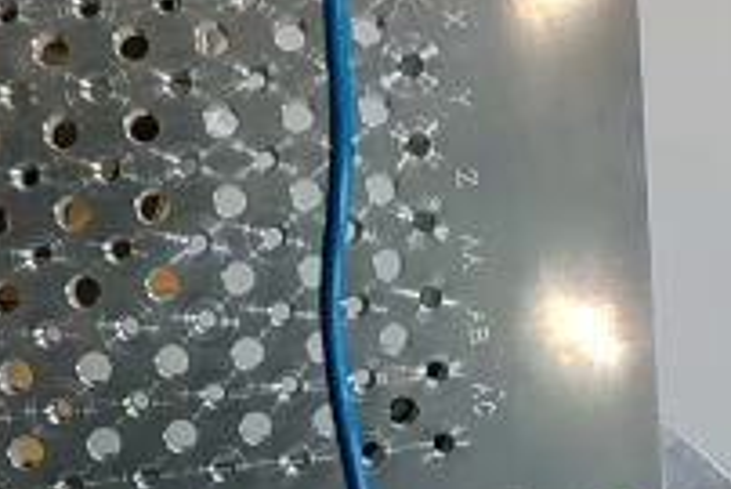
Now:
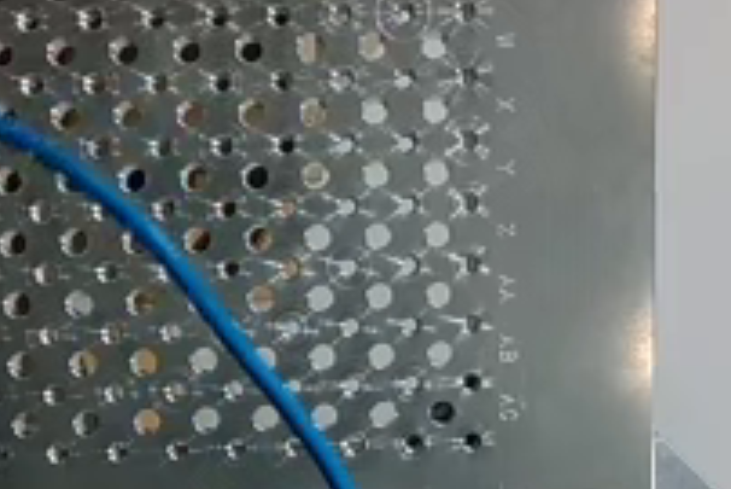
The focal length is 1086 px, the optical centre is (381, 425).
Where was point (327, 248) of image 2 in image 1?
[243, 213]
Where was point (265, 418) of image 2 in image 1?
[181, 435]
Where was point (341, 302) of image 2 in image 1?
[266, 281]
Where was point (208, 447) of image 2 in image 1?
[109, 478]
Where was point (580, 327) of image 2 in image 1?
[563, 294]
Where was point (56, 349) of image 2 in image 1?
out of view
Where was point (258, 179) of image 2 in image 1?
[147, 131]
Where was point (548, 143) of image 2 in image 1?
[509, 66]
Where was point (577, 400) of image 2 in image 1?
[565, 383]
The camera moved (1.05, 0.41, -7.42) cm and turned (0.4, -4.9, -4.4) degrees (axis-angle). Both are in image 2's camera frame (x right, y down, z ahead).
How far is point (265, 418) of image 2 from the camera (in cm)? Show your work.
In image 1: (181, 435)
Lens distortion: small
With the camera's turn undone = (181, 435) rotated by (-0.4, 4.9, 4.4) degrees = (275, 431)
Shift in y = 431 - 418 = 13 px
Pixels from centre = 431 - 425 = 6 px
Depth = (focal length * move down - pixels from centre * move ahead) / shift = (1086 * 0.41 - 6 * (-7.42)) / 13 = (445.26 - (-44.52)) / 13 = 489.78 / 13 = 37.7 cm
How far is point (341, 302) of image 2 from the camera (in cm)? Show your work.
In image 1: (266, 281)
Lens distortion: small
With the camera's turn undone = (266, 281) rotated by (-0.4, 4.9, 4.4) degrees = (370, 285)
Shift in x = 370 - 341 = 29 px
Pixels from centre = 370 - 381 = -11 px
Depth = (focal length * move right - pixels from centre * move ahead) / shift = (1086 * 1.05 - (-11) * (-7.42)) / 29 = (1140.3 - 81.62) / 29 = 1058.68 / 29 = 36.5 cm
